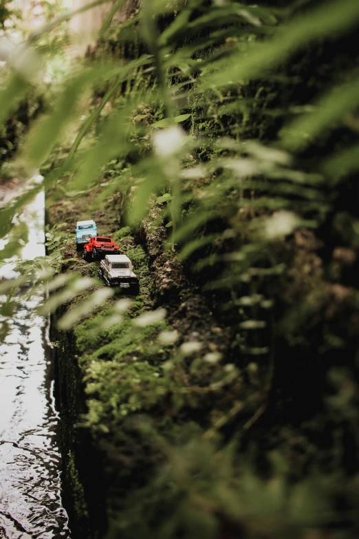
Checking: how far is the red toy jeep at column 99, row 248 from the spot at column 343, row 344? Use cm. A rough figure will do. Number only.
33
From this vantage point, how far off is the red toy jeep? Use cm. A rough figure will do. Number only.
61
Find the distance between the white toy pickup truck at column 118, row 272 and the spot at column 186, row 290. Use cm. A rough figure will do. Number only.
8
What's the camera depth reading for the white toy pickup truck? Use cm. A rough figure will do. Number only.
53
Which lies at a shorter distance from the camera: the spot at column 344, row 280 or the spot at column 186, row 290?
spot at column 344, row 280
